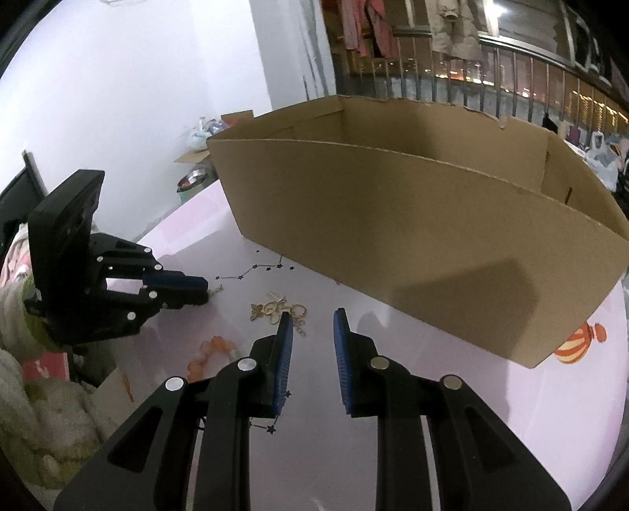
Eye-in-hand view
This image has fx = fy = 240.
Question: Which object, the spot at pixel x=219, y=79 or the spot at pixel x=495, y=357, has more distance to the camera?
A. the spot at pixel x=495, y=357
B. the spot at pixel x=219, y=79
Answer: B

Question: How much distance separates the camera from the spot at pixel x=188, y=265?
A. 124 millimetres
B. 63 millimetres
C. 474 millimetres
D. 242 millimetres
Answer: D

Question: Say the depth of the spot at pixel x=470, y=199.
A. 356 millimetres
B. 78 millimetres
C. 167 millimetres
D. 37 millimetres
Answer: B

